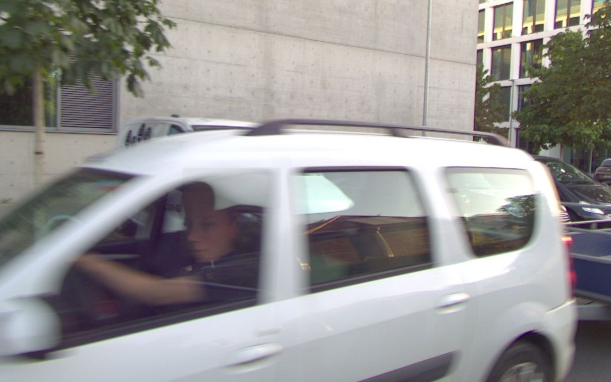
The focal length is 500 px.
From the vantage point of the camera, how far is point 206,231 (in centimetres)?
316

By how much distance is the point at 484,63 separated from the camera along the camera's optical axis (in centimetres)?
4511

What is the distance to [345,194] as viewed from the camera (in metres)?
2.19

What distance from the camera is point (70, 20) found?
13.6 ft

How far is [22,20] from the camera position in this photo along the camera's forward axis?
14.0ft

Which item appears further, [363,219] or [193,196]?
[363,219]

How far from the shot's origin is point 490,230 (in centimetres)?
261

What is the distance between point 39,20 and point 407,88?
13.0 meters

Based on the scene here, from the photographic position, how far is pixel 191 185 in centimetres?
216

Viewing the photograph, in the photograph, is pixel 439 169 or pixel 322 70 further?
pixel 322 70

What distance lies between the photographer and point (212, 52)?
12.2 meters

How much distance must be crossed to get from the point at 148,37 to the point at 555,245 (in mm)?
5034

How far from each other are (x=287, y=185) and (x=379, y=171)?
486 mm

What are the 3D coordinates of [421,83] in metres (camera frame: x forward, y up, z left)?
(15.90, 3.28, -3.63)

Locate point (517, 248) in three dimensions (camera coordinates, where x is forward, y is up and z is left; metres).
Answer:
(2.74, -0.28, -1.11)

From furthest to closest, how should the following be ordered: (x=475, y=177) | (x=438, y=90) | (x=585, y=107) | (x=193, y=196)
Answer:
(x=438, y=90) > (x=585, y=107) > (x=475, y=177) > (x=193, y=196)

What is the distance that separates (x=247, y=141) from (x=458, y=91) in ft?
52.0

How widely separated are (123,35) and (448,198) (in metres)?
4.18

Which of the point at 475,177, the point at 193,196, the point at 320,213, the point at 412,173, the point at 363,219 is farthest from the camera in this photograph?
the point at 320,213

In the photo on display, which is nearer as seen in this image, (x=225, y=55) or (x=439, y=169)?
(x=439, y=169)

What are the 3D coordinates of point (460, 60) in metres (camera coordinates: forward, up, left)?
(17.14, 4.23, -5.19)

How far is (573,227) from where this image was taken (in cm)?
309

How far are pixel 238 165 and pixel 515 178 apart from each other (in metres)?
1.56
